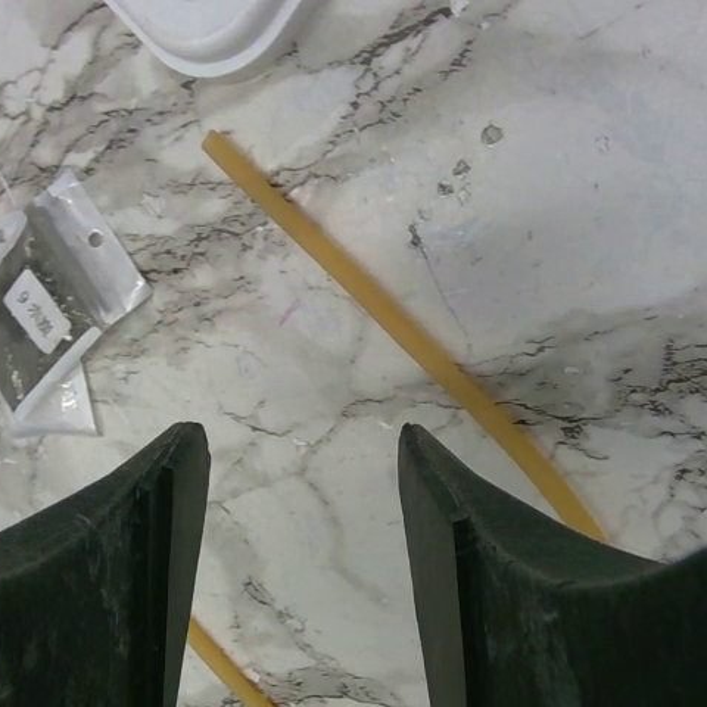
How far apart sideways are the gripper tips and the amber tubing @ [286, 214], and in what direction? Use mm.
left: 6
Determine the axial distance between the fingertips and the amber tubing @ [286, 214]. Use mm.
85
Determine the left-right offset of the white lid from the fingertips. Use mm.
left: 27
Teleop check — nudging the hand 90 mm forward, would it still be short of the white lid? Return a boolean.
true
